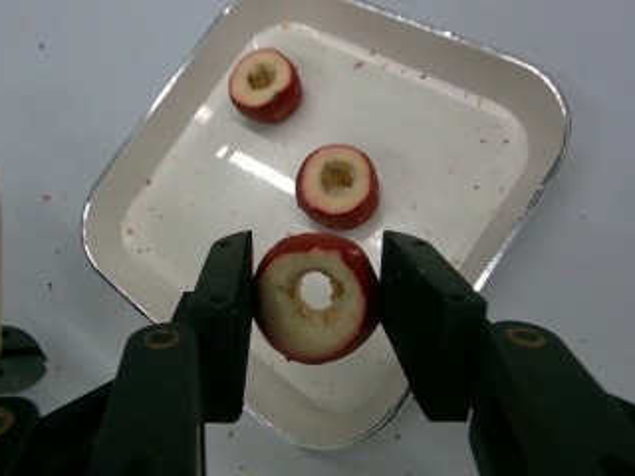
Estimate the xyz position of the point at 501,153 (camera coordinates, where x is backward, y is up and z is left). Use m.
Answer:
(-0.163, 0.031, -0.066)

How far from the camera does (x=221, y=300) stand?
0.232ft

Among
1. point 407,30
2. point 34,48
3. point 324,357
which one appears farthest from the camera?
point 34,48

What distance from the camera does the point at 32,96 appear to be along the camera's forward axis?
0.232 meters

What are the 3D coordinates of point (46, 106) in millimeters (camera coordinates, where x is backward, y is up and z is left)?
(-227, 74, 151)

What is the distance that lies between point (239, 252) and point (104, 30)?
0.215 meters

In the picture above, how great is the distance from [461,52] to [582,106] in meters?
0.048

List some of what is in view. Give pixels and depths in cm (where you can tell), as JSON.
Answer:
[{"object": "cored fruit ring", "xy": [316, 296]}, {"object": "tray", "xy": [546, 98], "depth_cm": 15.0}]

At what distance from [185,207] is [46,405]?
0.106 metres

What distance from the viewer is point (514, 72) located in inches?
6.12

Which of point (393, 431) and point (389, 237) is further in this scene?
point (393, 431)

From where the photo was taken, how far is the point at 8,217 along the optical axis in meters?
0.213

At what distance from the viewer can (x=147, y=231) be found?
18.8 cm

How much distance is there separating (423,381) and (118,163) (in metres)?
0.160

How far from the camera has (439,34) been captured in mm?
163

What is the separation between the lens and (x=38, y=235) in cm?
20.5

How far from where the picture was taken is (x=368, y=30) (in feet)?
0.590

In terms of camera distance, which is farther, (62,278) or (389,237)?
(62,278)
